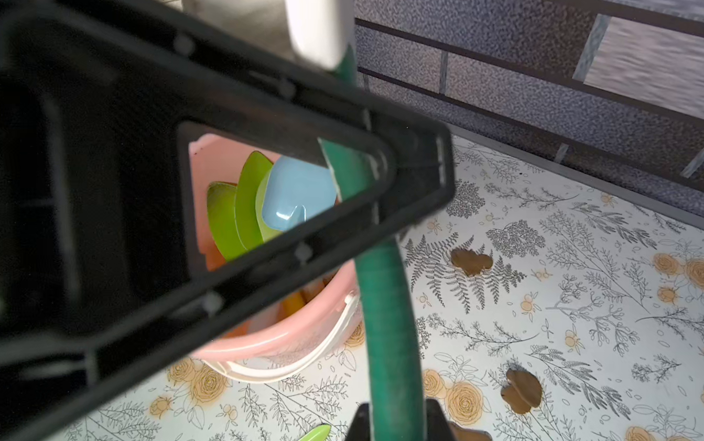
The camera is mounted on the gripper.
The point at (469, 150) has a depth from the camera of 21.1 inches.
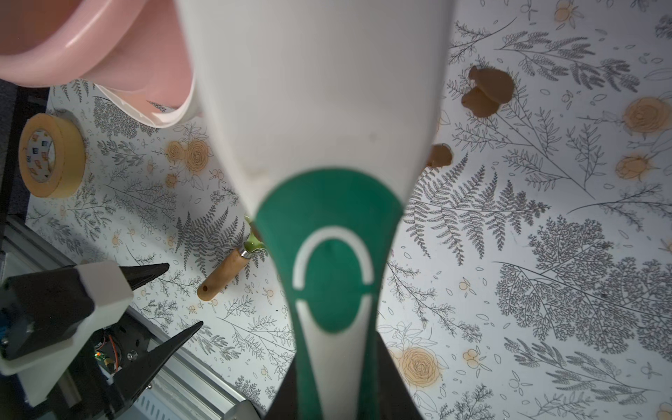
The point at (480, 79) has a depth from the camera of 8.7 inches.
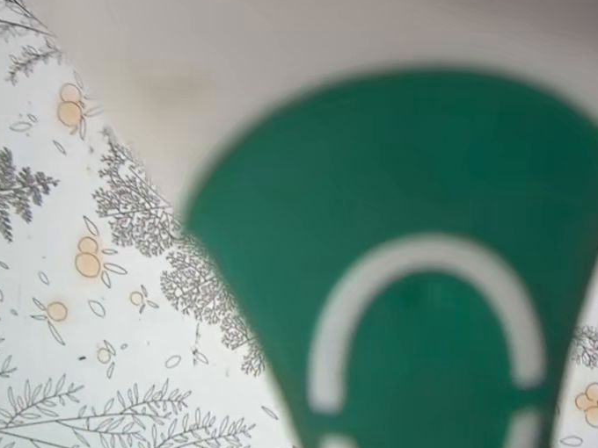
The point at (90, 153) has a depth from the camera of 10.8 inches.
